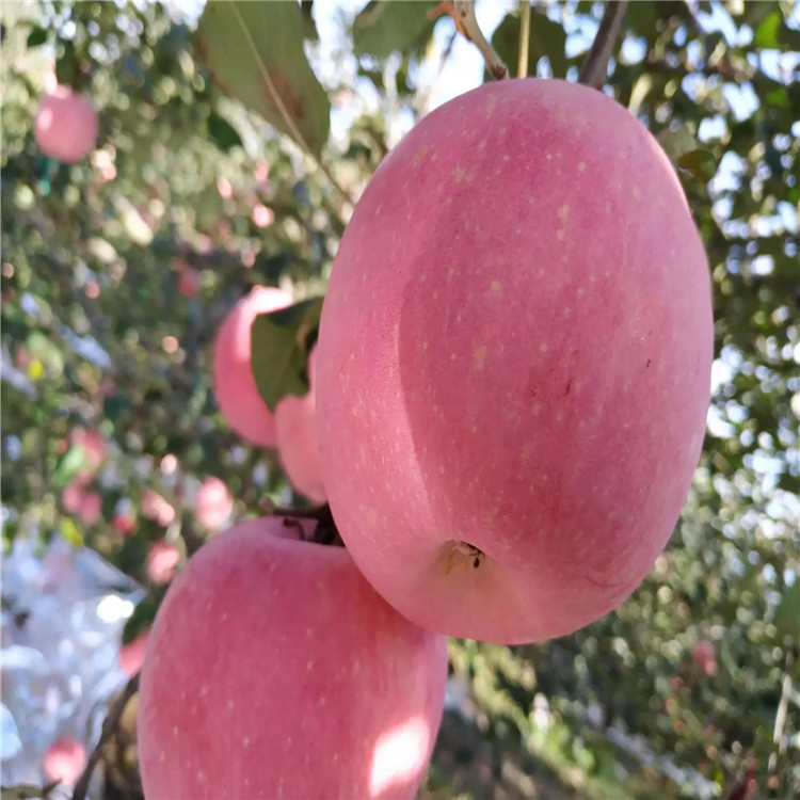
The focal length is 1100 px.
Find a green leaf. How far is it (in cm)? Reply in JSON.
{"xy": [284, 350], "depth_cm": 51.6}
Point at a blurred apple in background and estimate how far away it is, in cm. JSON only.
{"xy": [65, 125], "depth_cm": 96.0}
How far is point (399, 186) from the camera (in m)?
0.37
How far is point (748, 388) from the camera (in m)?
0.83
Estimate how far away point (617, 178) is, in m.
0.36
